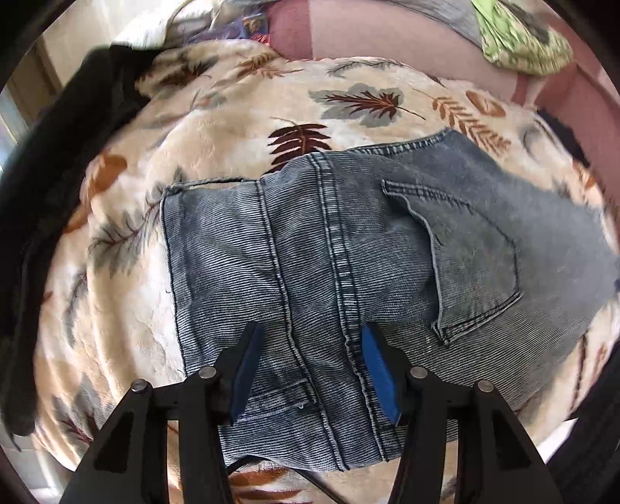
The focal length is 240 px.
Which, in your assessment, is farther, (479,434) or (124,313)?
(124,313)

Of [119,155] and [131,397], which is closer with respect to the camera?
[131,397]

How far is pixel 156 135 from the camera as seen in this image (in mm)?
224

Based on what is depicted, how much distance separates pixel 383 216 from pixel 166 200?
13.7 centimetres

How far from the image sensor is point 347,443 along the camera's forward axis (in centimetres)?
8.9

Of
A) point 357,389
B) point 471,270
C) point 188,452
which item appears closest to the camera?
point 188,452

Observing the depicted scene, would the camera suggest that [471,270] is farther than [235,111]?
No

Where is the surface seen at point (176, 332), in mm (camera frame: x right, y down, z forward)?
(-84, 42, 129)

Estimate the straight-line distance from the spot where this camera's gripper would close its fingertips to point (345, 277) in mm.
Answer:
35

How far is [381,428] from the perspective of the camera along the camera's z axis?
9.0 centimetres

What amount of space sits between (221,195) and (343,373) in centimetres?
12.1

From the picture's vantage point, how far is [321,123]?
23.0 centimetres

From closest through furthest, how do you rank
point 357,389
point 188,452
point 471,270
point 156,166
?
point 188,452
point 357,389
point 471,270
point 156,166

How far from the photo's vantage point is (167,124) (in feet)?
0.77

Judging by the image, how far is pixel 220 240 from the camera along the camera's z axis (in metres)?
0.12

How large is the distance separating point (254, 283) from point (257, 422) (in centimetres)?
7.2

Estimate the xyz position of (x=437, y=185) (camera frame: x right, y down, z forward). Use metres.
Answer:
(0.107, -0.067, 0.169)

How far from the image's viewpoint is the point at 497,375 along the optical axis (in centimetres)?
10.0

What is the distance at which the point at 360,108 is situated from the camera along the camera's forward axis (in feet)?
0.82

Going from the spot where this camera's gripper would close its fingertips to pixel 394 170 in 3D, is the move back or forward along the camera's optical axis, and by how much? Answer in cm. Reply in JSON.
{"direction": "forward", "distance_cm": 2.4}

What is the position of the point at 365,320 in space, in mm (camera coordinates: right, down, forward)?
(29, 28, 117)

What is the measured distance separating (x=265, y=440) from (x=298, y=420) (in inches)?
0.81

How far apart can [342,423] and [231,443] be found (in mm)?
58

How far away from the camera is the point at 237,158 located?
0.19 metres

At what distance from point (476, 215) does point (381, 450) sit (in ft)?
0.63

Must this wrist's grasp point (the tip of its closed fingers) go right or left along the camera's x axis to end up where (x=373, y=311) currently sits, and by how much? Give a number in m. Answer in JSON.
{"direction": "right", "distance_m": 0.034}

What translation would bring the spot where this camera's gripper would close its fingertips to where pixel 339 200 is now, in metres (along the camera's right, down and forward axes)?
(0.018, -0.073, 0.004)
